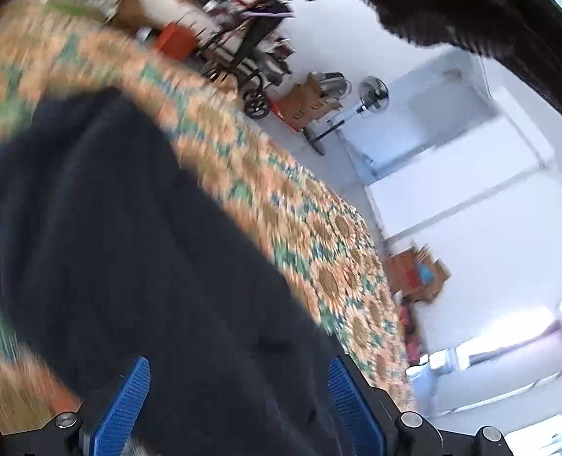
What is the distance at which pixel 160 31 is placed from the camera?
1610 mm

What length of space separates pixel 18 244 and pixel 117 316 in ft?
0.260

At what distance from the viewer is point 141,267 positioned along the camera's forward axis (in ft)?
0.623

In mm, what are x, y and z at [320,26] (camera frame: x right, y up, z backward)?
(391, 1721, -2123)

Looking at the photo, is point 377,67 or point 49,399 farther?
point 377,67

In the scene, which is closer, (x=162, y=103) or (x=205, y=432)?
(x=205, y=432)

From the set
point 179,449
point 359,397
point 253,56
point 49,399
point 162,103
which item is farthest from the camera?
point 253,56

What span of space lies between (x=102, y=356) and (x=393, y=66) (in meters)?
3.179

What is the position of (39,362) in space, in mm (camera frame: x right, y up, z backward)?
(-131, -69, -112)

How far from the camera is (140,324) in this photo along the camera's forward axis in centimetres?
17.2

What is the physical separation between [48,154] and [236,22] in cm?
182.0

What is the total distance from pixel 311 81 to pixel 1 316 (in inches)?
112.84

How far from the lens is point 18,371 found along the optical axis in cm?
10.0

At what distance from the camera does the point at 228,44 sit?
1737 mm

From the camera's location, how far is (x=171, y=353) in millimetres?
178

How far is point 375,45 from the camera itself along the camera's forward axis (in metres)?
2.309

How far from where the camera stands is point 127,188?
0.213 metres
